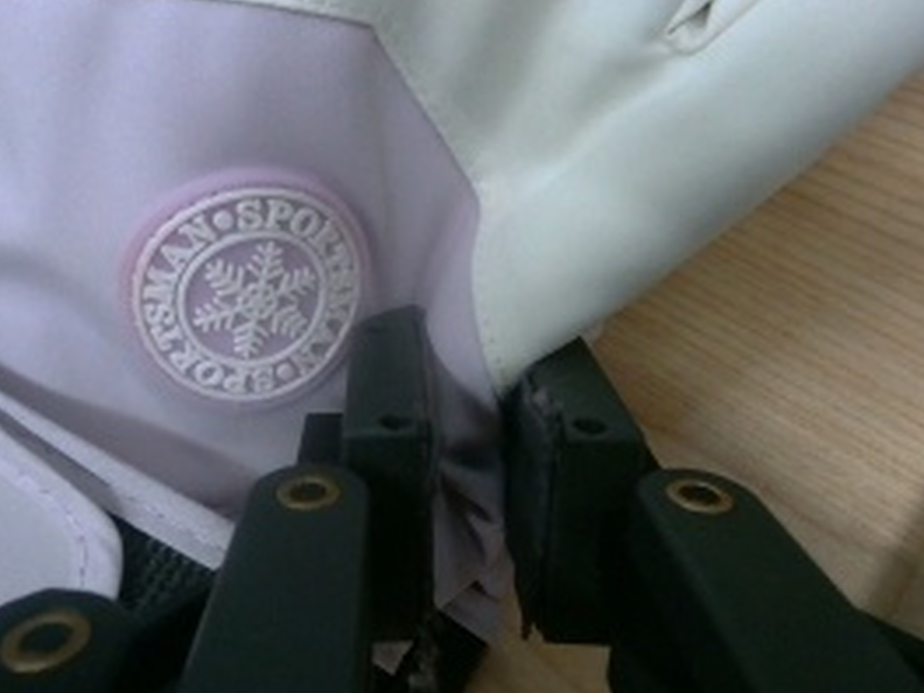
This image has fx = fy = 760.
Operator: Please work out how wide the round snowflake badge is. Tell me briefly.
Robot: Somewhere near 25 mm.
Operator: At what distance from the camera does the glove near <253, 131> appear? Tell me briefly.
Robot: That's 79 mm.
